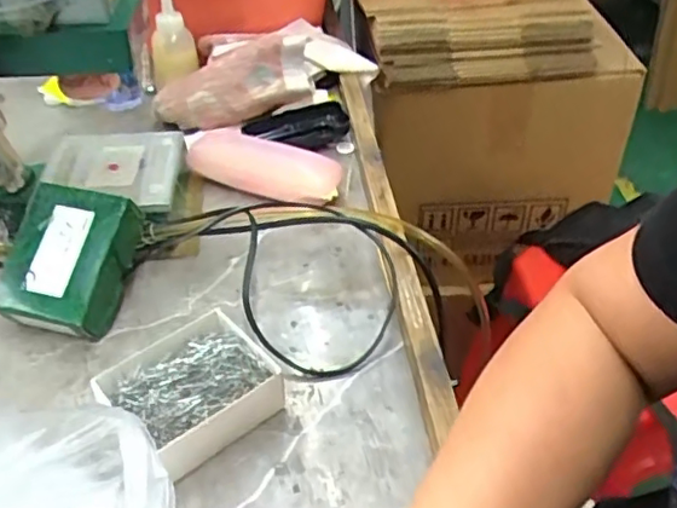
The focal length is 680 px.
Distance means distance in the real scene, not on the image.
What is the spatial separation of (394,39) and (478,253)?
0.347 metres

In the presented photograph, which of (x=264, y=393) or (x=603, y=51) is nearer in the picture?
(x=264, y=393)

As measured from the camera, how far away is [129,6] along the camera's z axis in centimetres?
50.7

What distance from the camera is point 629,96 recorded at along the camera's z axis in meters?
0.841

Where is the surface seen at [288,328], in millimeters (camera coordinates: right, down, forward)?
(-39, 57, 523)

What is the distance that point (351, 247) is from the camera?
1.954 ft

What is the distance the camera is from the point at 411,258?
54.3cm

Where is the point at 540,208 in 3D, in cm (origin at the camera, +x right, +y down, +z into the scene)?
(27.2, -6.1, 93.9)

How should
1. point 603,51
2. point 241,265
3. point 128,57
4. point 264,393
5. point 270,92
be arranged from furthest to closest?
point 603,51
point 270,92
point 241,265
point 128,57
point 264,393

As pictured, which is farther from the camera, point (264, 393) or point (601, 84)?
point (601, 84)

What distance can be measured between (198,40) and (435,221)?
1.283 feet

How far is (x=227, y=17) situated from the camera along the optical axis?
0.761m

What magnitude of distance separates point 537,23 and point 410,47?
0.481ft

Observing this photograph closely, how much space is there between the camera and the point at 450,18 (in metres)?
0.784

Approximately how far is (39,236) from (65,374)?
10.5cm

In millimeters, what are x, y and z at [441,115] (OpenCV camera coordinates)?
(121, -163, 816)

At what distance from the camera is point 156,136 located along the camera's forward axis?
633 mm

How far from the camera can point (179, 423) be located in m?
0.415

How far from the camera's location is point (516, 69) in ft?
2.594

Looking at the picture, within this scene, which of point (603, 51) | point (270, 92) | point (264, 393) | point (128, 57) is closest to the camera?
point (264, 393)

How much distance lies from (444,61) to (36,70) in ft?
1.482

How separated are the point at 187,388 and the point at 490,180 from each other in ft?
1.931

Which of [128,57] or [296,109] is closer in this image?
[128,57]
